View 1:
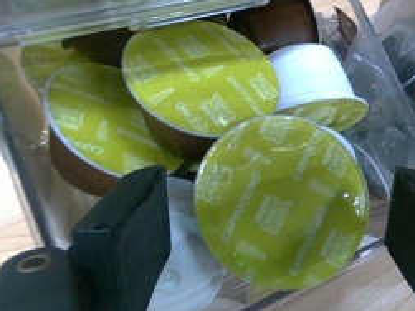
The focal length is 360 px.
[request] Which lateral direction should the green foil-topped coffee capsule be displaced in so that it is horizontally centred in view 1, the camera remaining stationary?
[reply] left
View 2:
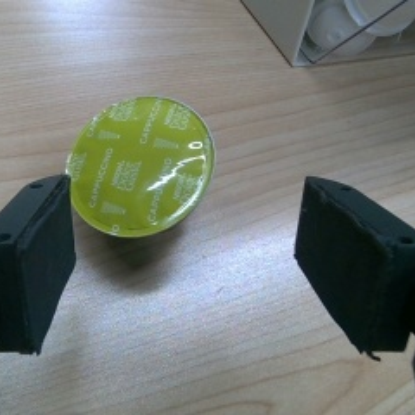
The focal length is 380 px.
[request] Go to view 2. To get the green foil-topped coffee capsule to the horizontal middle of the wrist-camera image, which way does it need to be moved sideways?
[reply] right
